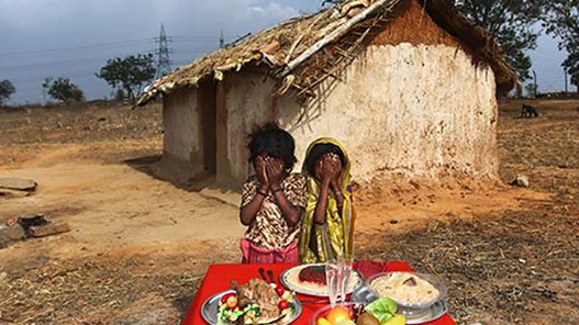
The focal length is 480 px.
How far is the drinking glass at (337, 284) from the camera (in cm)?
222.7
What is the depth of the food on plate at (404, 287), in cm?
233.2
